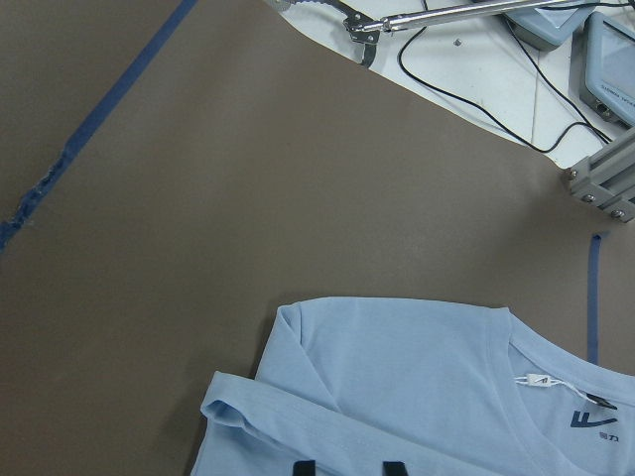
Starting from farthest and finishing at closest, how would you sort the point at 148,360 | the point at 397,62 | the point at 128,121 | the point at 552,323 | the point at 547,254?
the point at 397,62
the point at 547,254
the point at 552,323
the point at 128,121
the point at 148,360

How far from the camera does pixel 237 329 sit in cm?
27.4

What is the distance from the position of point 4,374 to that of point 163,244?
0.103 m

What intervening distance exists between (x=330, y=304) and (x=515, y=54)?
1.890ft

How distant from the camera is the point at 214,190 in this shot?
0.308 meters

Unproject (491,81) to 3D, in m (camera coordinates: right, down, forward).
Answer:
(0.240, -0.220, 0.637)

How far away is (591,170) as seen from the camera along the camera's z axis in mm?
404

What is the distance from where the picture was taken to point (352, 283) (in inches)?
12.31

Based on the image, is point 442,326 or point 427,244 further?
point 427,244

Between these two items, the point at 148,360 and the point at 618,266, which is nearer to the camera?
the point at 148,360

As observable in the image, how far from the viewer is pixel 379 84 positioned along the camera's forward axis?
0.405 meters

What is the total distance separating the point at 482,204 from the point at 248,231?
0.201 meters

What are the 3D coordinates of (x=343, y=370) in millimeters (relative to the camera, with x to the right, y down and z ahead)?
(16, 80, 284)

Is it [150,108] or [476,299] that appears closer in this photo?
[150,108]

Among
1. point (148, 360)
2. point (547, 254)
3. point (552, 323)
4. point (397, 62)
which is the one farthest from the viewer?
point (397, 62)

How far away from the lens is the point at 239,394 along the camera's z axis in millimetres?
256

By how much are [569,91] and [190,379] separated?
69.2 cm

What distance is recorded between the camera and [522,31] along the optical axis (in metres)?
0.689

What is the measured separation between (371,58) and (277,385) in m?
0.429

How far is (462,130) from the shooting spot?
41.5cm

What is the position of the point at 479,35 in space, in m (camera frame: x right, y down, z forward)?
(0.237, -0.301, 0.675)

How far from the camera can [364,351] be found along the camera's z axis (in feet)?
0.964

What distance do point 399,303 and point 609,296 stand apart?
20.2cm
